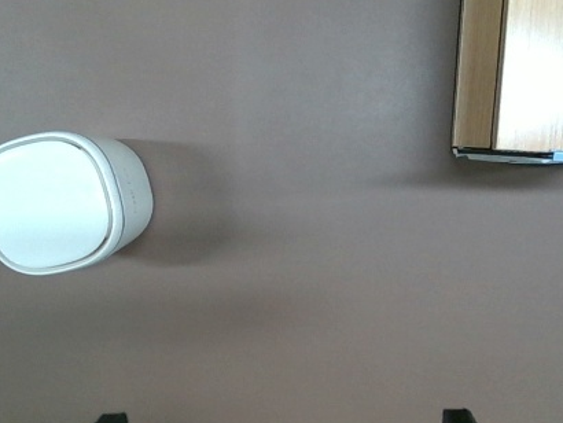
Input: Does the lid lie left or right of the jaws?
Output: Left
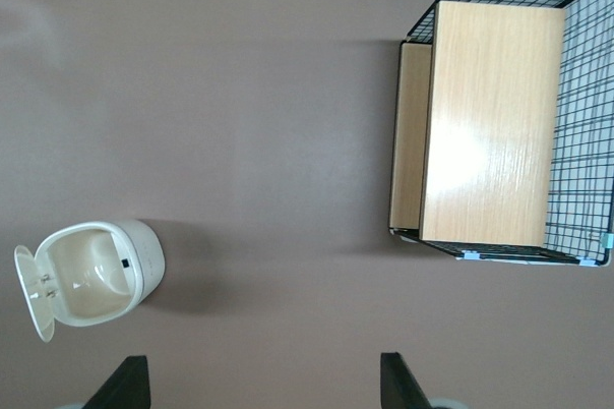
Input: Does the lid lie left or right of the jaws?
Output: Left
